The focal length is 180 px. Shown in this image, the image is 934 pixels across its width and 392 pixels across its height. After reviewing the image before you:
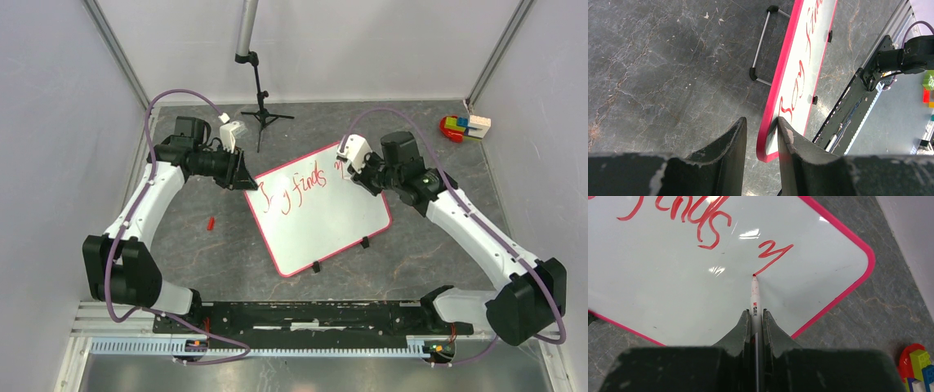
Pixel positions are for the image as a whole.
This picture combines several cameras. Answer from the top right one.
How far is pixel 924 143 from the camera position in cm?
74.4

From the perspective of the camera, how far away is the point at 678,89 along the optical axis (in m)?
0.277

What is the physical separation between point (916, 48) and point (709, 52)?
0.495 meters

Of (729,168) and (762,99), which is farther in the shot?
(762,99)

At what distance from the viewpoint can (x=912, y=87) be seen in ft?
2.246

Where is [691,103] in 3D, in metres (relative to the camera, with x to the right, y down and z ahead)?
(-0.118, 0.008, 0.288)

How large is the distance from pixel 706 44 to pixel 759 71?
0.110 metres

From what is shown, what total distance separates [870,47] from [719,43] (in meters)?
0.467

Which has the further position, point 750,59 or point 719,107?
point 750,59

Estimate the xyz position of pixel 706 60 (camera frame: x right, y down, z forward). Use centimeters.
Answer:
(-9.7, -6.5, 29.6)

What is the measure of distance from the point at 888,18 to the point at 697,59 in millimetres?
633

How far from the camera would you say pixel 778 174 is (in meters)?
0.383

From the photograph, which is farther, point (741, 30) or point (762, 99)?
point (762, 99)

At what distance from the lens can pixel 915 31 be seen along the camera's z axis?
0.676 meters

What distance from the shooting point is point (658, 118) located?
26.5 cm

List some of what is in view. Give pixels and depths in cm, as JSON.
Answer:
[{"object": "thin metal rod", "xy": [760, 43], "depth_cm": 34.5}]

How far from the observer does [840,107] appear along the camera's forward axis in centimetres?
47.2

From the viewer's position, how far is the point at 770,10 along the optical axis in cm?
35.0
